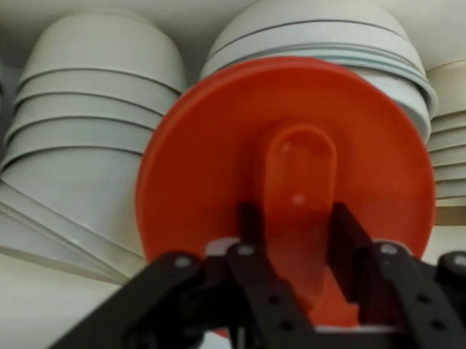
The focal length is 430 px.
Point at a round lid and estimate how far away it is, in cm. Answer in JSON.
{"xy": [283, 137], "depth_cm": 15.2}
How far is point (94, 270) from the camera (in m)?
0.272
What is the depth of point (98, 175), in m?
0.275
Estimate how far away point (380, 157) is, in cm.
16.8
